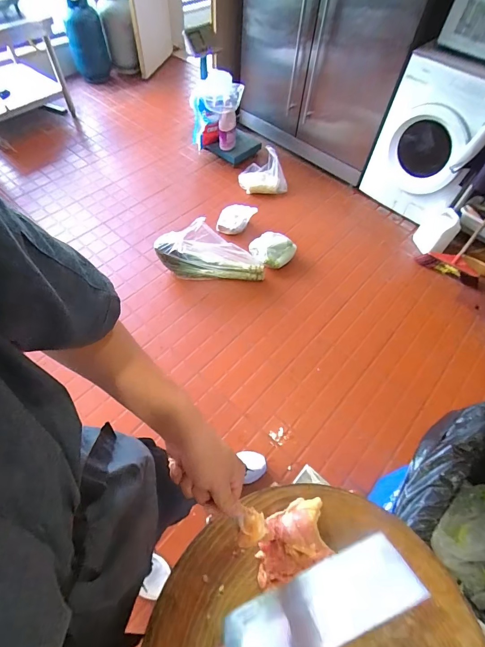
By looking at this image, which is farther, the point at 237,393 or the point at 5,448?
the point at 237,393

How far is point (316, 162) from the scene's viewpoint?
2.307 metres

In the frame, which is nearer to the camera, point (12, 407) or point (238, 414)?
point (12, 407)

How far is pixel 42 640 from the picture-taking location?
205mm

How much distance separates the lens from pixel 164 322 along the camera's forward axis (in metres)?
1.700

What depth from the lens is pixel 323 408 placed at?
151.7cm

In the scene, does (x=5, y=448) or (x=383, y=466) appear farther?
(x=383, y=466)

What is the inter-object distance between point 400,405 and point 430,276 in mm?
837

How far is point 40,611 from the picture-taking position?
202 millimetres

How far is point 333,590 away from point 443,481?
47.0cm

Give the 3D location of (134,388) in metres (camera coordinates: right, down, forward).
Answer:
(-0.129, 0.077, 0.385)

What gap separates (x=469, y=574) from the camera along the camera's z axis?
0.876m

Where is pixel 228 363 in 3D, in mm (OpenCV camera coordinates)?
(-67, 196, 1586)

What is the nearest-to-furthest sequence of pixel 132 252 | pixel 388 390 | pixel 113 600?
1. pixel 113 600
2. pixel 388 390
3. pixel 132 252

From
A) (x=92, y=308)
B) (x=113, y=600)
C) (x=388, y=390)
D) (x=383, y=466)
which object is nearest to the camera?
(x=92, y=308)

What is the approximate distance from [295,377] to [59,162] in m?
2.289

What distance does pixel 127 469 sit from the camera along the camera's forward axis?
1.462ft

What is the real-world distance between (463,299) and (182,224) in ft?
5.734

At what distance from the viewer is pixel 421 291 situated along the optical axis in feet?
6.131

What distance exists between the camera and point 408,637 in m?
0.439

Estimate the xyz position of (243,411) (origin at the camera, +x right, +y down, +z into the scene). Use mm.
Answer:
(5, 396, 1463)

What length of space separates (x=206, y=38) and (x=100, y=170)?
1.085 m

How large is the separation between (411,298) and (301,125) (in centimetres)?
141.7
